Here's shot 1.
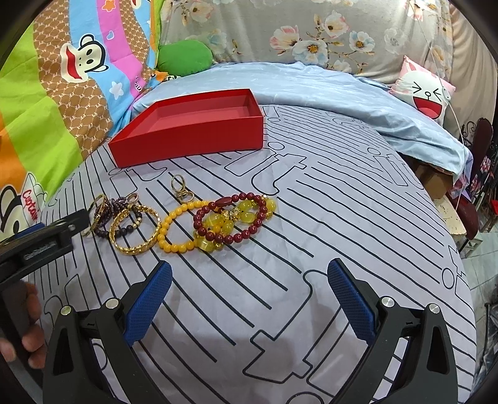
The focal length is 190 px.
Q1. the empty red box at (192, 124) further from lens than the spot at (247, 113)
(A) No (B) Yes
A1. A

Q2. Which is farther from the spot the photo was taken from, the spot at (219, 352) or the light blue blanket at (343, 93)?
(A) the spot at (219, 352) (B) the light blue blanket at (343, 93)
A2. B

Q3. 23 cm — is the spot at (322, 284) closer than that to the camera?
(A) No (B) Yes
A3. B

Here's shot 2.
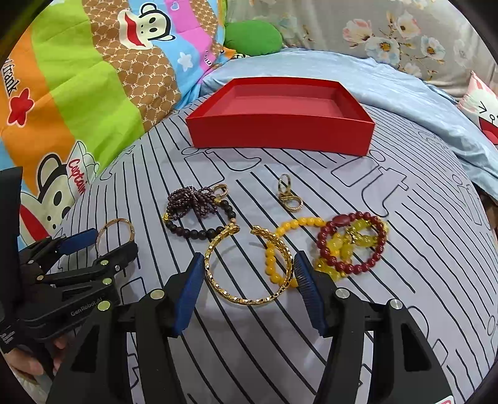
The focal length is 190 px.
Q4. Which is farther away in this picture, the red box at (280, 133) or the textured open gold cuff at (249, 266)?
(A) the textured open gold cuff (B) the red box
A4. B

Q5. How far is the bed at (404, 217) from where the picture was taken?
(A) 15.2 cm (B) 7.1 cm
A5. A

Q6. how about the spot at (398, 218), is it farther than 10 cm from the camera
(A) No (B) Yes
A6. B

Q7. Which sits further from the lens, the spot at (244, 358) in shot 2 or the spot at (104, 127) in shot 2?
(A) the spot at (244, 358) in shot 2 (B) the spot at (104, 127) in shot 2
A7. B

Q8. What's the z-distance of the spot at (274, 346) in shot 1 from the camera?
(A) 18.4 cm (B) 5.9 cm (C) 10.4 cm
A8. C

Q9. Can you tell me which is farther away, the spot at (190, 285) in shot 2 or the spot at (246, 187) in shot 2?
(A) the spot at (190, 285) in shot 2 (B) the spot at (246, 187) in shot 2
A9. B

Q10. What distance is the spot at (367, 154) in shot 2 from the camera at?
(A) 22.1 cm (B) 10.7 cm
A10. A

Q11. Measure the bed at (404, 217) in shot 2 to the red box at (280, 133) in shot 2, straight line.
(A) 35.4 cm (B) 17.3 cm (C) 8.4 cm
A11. B

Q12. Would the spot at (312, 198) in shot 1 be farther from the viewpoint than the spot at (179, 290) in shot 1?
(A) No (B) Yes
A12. B

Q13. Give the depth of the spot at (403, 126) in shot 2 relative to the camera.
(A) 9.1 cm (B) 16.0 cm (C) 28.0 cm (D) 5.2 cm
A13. C

